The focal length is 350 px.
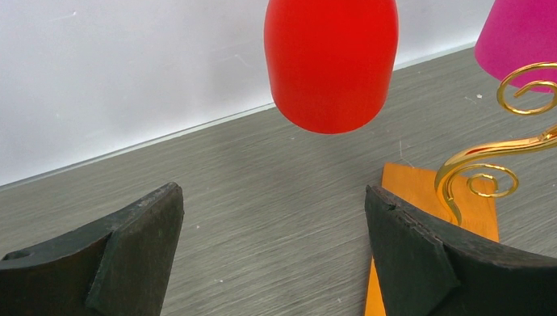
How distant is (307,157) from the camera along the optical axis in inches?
18.09

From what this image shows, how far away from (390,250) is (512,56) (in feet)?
0.68

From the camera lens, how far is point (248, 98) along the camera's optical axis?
1.740 feet

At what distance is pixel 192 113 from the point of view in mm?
515

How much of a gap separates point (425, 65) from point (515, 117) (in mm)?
158

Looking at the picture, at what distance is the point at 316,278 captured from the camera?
0.36 m

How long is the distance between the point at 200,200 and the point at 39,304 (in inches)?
14.65

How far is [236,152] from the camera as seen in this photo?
475 millimetres

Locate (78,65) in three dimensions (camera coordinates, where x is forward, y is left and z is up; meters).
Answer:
(0.407, 0.236, 0.110)

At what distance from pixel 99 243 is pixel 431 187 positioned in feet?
1.22

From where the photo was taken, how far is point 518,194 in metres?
0.40

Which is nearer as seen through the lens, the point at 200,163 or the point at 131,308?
the point at 131,308

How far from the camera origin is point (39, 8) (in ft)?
1.16

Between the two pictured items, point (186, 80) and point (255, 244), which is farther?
point (186, 80)

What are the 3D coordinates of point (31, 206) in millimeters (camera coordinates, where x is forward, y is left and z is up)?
(442, 316, -62)

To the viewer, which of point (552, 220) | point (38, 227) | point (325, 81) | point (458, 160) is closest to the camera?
point (325, 81)

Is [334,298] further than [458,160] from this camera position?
Yes

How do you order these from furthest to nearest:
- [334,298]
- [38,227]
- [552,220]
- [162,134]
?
[162,134]
[38,227]
[552,220]
[334,298]

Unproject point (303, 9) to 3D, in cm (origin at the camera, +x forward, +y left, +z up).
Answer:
(17.0, -1.2, 7.3)

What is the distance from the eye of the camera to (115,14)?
383mm

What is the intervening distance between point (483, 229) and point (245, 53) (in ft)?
1.17

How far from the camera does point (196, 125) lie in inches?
20.71

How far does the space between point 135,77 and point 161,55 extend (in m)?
0.05
